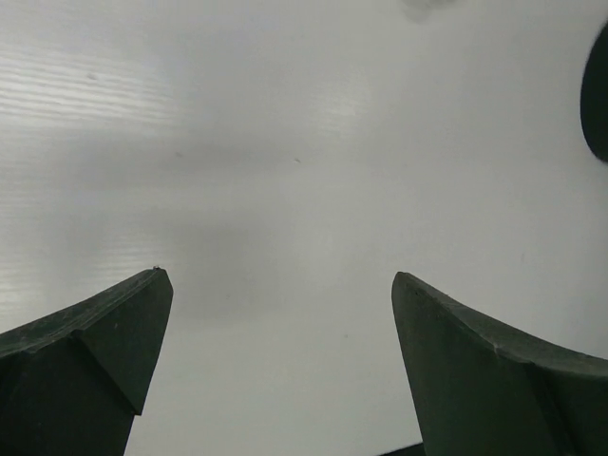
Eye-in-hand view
Out of point 408,282 and point 592,168, closest to the camera is point 408,282.
The actual distance between point 96,173 and point 592,168 is close to 53.6 cm.
Going straight from point 330,389 to point 344,288 covers 10.0 cm.
Out of point 96,173 and point 330,389, the one further from the camera is point 330,389.
Point 107,424 sits 10.0 cm from the camera.
The image puts point 70,340 at a depth of 8.4 cm.
The 3D distance between point 70,340 and point 408,282 comes to 9.4 cm.
